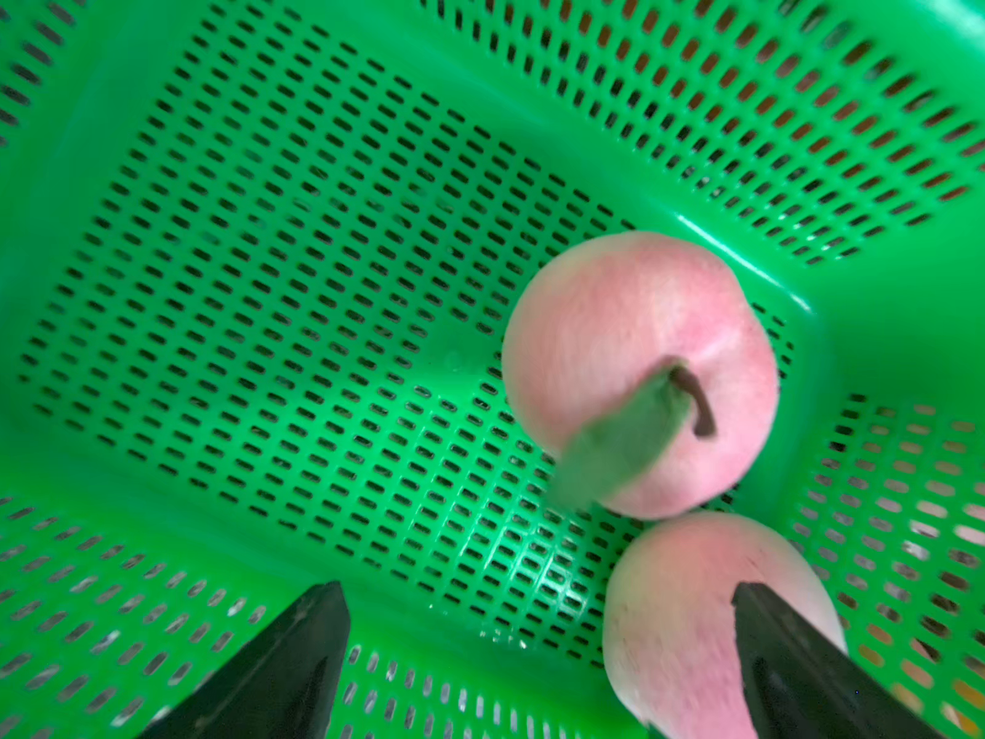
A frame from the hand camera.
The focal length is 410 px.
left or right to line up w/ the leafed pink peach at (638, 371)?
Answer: right
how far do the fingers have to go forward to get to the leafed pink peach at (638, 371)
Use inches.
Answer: 1.2
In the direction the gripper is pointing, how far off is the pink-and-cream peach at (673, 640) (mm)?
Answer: 12
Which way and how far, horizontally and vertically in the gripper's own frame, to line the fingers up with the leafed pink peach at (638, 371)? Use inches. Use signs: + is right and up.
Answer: (1.0, 1.6)
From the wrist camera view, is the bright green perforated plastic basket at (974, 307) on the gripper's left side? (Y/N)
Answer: N
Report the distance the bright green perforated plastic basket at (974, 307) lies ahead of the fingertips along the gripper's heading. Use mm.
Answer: 73
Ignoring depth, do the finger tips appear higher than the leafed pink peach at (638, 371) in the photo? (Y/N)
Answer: N
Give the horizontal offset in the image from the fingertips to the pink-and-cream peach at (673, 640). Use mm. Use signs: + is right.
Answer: 40
